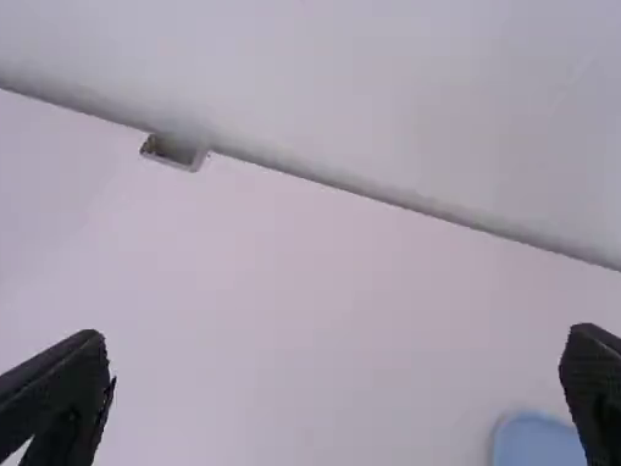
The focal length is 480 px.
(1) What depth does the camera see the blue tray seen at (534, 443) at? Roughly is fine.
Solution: 38cm
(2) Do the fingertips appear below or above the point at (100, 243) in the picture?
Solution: below
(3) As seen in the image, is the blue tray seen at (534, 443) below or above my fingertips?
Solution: below
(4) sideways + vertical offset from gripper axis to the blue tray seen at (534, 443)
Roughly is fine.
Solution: 16cm right, 28cm down
